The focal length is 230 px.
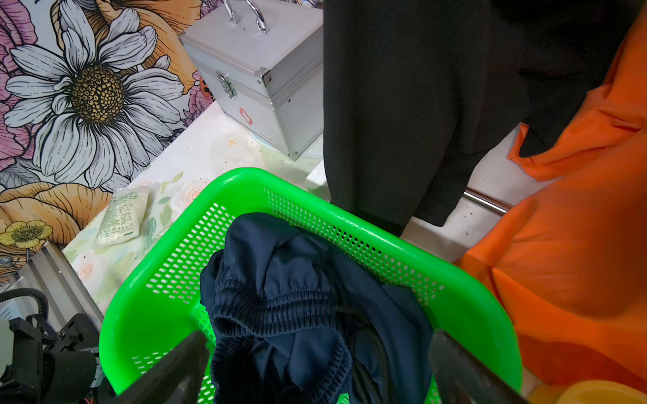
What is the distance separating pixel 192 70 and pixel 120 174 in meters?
0.287

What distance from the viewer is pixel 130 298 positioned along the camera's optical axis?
26.8 centimetres

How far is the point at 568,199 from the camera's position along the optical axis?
23.1 centimetres

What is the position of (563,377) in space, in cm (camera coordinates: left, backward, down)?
(-23.6, -21.6, 14.8)

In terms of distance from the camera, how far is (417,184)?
23.7 centimetres

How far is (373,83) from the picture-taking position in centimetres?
13.0

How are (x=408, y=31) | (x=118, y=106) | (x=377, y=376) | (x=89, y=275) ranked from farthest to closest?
(x=118, y=106) > (x=89, y=275) > (x=377, y=376) > (x=408, y=31)

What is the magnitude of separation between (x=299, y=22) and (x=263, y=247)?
1.048 feet

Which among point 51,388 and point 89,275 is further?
point 89,275

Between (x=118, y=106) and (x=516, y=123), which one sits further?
(x=118, y=106)

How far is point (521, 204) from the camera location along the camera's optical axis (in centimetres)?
26.8

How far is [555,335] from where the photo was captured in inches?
8.26

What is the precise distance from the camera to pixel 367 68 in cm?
12.3

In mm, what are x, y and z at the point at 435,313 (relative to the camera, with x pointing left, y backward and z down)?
(-129, -248, 105)

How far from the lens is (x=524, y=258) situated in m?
0.222

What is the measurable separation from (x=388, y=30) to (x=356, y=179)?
0.118 m

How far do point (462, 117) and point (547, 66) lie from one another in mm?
146
